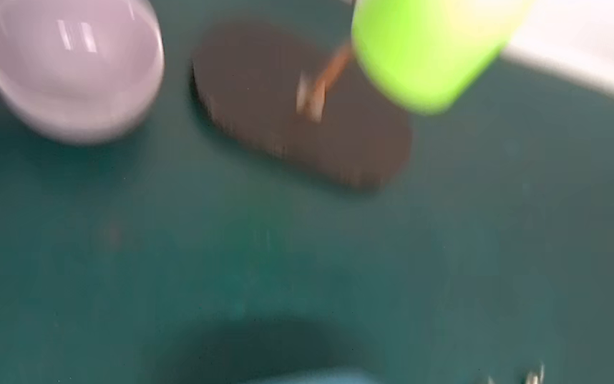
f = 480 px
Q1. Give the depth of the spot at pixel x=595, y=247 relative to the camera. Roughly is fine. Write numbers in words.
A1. fifty-four centimetres

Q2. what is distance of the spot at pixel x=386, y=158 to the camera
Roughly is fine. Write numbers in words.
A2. forty-four centimetres

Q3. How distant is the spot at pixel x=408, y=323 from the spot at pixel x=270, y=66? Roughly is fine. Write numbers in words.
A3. twenty-four centimetres

